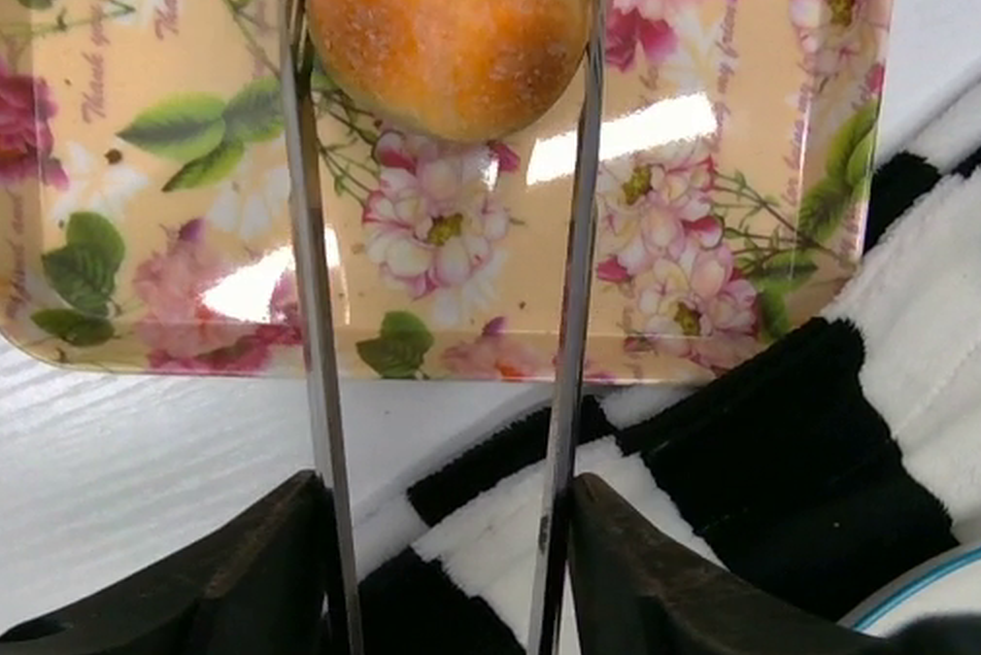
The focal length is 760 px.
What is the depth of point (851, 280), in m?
0.185
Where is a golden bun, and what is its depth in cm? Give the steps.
Position in the image: (445, 18)
Opposite edges: (311, 32), (587, 32)
Size in the image = 587 - 311 = 276 px
Real size ~ 5.6 cm
Distance = focal length * real size / size in the image = 760 * 5.6 / 276 = 15.4 cm
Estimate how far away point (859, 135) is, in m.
0.187
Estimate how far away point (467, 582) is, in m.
0.197
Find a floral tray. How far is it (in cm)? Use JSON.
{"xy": [107, 273], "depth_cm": 18.5}
